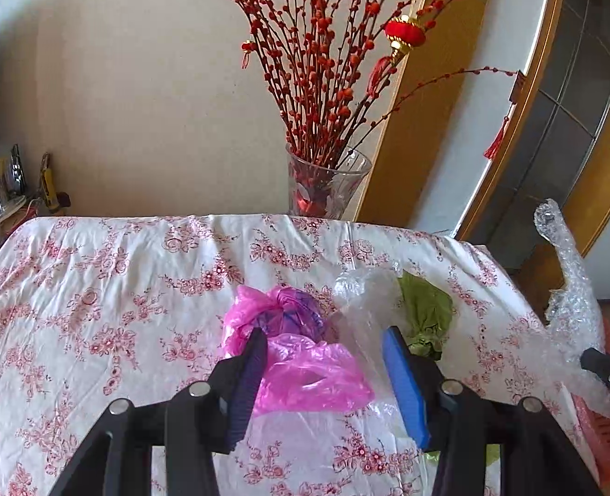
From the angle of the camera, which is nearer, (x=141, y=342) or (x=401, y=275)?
(x=141, y=342)

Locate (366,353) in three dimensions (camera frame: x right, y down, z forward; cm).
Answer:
(4.6, 7.9, 20.2)

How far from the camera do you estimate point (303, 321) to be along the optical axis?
0.18 metres

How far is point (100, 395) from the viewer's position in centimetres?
13.9

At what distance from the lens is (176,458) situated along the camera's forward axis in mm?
47

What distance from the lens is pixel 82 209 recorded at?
0.72 metres

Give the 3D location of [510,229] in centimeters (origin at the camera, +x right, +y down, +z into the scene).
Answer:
(110.4, -11.9, 125.0)

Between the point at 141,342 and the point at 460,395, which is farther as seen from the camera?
the point at 141,342

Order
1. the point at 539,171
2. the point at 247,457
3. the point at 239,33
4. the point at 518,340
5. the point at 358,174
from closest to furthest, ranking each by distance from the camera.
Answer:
1. the point at 247,457
2. the point at 518,340
3. the point at 358,174
4. the point at 239,33
5. the point at 539,171

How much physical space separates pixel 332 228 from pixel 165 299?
17.9 cm

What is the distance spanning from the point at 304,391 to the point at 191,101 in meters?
0.67

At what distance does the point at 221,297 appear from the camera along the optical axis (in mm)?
225

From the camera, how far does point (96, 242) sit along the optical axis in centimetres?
23.8

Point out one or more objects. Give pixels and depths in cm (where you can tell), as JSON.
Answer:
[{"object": "pink plastic bag", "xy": [299, 356], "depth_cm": 14.3}, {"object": "floral tablecloth", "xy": [95, 295], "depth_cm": 19.7}, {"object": "green bag", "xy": [425, 314], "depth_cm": 23.9}, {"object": "crumpled clear bag", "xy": [364, 295]}]

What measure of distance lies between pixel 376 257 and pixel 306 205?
185mm

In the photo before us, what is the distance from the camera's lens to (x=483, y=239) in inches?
51.14

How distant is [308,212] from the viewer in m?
0.45

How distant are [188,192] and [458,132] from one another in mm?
752
